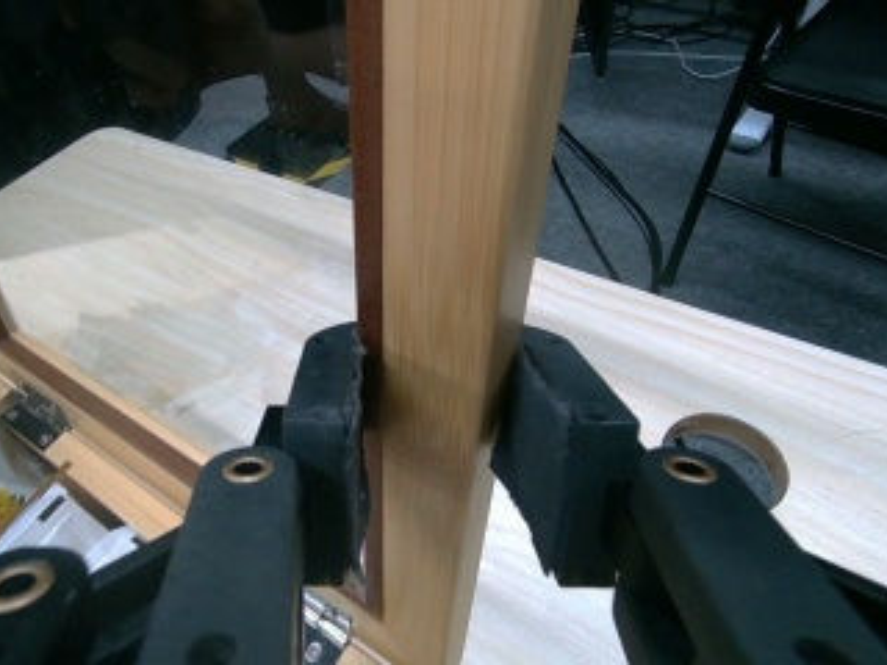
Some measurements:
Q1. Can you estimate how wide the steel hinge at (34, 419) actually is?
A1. 2.0 centimetres

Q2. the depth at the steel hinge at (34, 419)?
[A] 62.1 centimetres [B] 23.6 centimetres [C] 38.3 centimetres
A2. B

